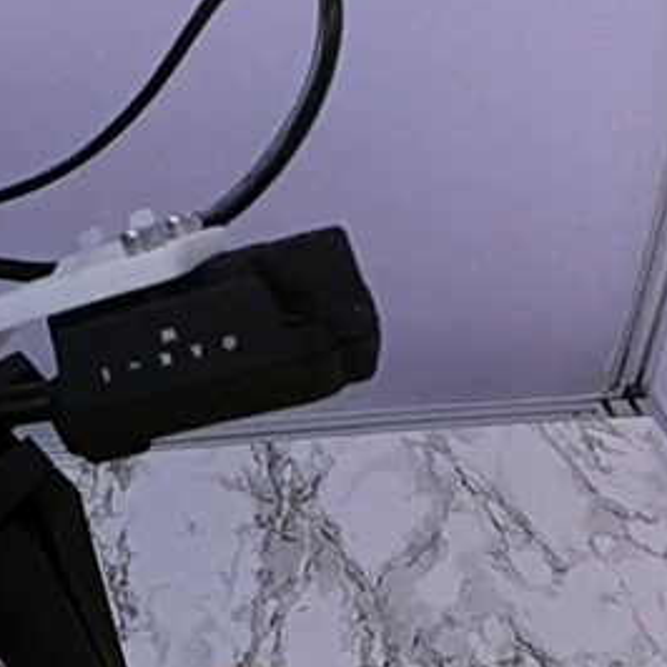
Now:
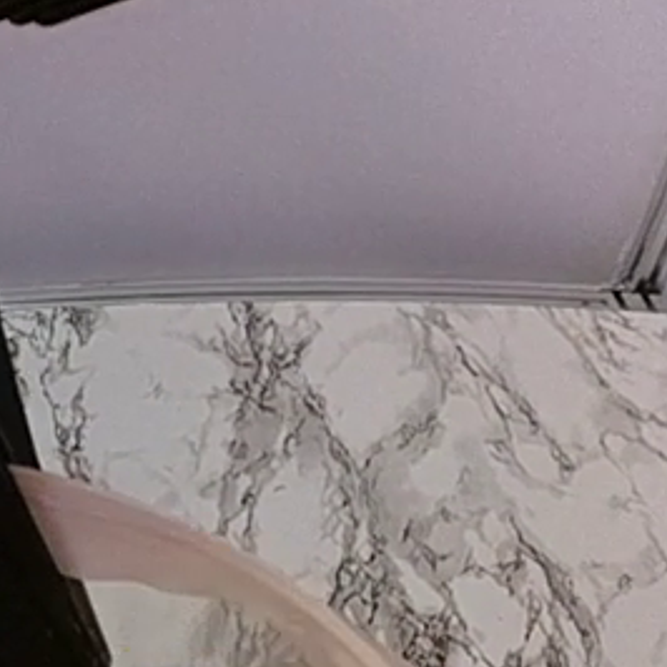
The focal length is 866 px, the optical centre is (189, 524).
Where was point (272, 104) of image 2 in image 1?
hidden
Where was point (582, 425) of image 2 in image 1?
[573, 529]
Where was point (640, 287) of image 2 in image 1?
[627, 392]
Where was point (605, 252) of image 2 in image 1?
[591, 364]
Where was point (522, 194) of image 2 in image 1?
[510, 320]
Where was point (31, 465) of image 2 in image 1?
moved
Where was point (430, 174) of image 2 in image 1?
[424, 311]
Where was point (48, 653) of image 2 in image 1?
moved
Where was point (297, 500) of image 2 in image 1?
[318, 618]
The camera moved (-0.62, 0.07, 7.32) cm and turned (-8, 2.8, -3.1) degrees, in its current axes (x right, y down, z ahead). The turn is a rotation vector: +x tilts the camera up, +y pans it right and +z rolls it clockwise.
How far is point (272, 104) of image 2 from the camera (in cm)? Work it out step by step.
Match in image 1: hidden, so can't triangulate
Depth by eye: about 56.3 cm
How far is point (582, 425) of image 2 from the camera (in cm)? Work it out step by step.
Match in image 1: (573, 529)
Lens distortion: too large to triangulate
Depth by eye: about 54.6 cm
